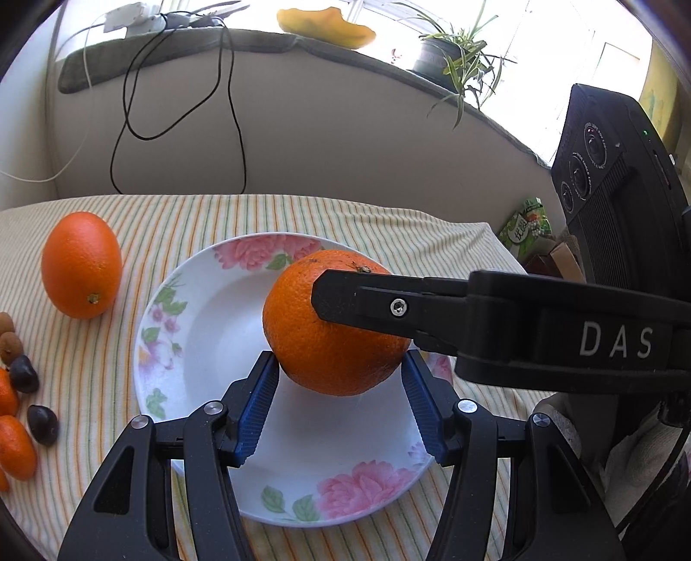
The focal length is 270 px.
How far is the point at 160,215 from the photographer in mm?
199

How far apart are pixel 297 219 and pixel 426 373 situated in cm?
20.1

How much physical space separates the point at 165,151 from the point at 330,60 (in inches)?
11.79

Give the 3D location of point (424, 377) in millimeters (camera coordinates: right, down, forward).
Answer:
(31, 33, 91)

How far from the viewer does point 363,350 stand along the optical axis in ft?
0.32

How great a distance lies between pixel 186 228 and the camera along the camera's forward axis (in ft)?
0.65

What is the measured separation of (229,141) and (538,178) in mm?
791

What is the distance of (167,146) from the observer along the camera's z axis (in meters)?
0.32

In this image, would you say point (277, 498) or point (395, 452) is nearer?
point (277, 498)

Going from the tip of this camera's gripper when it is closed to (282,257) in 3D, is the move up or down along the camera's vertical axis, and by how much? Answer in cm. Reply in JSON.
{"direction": "up", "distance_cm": 5.5}

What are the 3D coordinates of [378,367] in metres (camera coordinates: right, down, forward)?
(0.015, 0.032, 0.102)

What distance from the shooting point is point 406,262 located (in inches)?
10.24

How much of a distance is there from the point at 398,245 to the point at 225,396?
0.770ft

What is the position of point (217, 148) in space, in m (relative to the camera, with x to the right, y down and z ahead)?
(-0.201, -0.226, 0.358)

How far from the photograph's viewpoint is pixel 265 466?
0.10 metres

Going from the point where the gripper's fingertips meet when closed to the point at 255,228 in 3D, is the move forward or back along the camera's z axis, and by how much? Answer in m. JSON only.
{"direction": "forward", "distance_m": 0.096}

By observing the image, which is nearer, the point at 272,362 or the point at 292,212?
the point at 272,362

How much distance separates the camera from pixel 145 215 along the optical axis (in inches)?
7.57

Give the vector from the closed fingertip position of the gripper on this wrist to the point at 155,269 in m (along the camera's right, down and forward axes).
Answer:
(-0.137, -0.048, 0.032)

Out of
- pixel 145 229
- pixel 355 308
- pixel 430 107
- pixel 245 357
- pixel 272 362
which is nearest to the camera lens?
pixel 355 308

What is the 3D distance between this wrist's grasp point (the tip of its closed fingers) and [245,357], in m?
0.06

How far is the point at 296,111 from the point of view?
1.151 feet

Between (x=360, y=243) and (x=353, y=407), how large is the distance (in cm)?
16.2

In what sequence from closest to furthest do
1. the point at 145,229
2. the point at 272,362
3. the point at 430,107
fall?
the point at 272,362 → the point at 145,229 → the point at 430,107

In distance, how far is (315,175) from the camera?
457mm

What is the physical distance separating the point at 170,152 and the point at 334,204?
30.2 centimetres

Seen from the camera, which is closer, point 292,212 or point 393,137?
point 292,212
